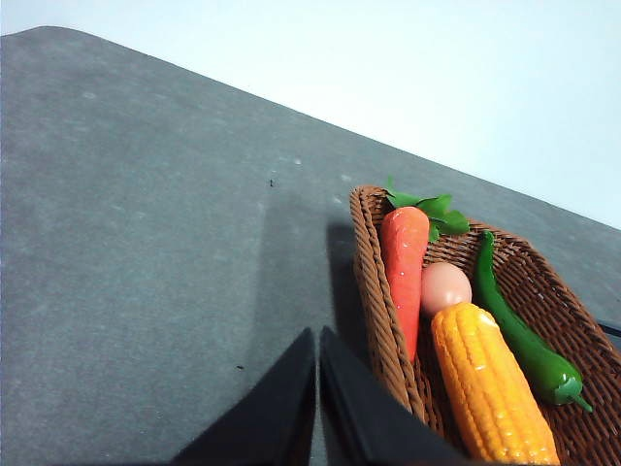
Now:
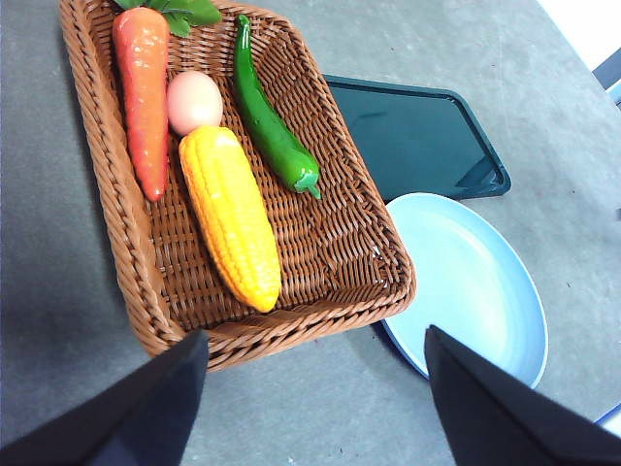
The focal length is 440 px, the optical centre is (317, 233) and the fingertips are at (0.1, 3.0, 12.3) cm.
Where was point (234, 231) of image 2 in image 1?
[505, 409]
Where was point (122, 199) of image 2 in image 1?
[399, 337]
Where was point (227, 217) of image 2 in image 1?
[495, 392]
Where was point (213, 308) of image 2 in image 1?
out of view
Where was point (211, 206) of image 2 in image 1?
[474, 377]
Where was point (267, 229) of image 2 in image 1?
[541, 419]
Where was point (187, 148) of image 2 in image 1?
[446, 318]
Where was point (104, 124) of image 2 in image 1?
[382, 275]
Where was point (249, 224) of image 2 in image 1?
[522, 406]
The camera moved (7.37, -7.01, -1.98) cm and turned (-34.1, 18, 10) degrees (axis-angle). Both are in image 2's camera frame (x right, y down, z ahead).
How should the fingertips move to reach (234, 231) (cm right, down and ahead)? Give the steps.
Match in image 1: (505, 409)
Lens distortion: small
Without the rotation = (505, 409) rotated by (34.1, -18, -10) degrees = (352, 113)
Disparity in x = 352 - 234 = 118 px
Pixels from centre = 352 - 317 = 35 px
Depth = (focal length * move right - pixels from centre * move ahead) / disparity = (440 * 7.37 - 35 * (-1.98)) / 118 = (3242.8 - (-69.3)) / 118 = 3312.1 / 118 = 28.1 cm
Right of the camera = (x - centre x) * depth / focal length = (234 - 317) * 28.1 / 440 = -5.3 cm
Down from the camera = (y - centre y) * depth / focal length = (231 - 233) * 28.1 / 440 = -0.1 cm
Offset = (right, down, depth) - fingertips = (-5.3, -0.1, 28.1) - (0.1, 3.0, 12.3) = (-5.4, -3.1, 15.8) cm
Between the fingers? no
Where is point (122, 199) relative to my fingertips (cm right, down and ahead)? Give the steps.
Match in image 1: (399, 337)
Lens distortion: small
Without the rotation = (399, 337) rotated by (34.1, -18, -10) degrees = (249, 61)
Disparity in y = 61 - 199 = -138 px
Pixels from centre = 61 - 233 = -172 px
Depth = (focal length * move down - pixels from centre * move ahead) / disparity = (440 * (-7.01) - (-172) * (-1.98)) / (-138) = (-3084.4 - 340.56) / (-138) = -3424.96 / (-138) = 24.8 cm
Right of the camera = (x - centre x) * depth / focal length = (122 - 317) * 24.8 / 440 = -11.0 cm
Down from the camera = (y - centre y) * depth / focal length = (199 - 233) * 24.8 / 440 = -1.9 cm
Offset = (right, down, depth) - fingertips = (-11.0, -1.9, 24.8) - (0.1, 3.0, 12.3) = (-11.1, -4.9, 12.5) cm
Between the fingers? no
